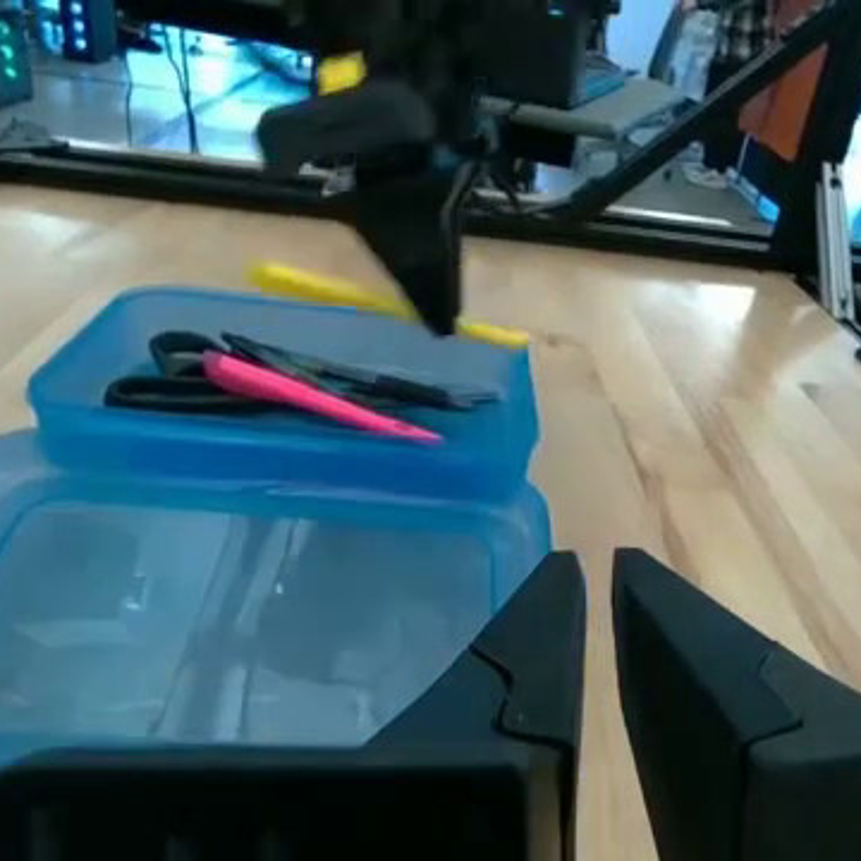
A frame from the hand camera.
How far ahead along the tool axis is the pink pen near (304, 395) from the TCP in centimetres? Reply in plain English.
The forward distance from the fingertips along the gripper's axis to the pink pen near (304, 395) is 25.6 cm.
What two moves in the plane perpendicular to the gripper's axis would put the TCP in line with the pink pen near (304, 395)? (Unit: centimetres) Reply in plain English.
To line the gripper up with the pink pen near (304, 395) in its own frame, it should move 11.1 cm left and 5.1 cm down.
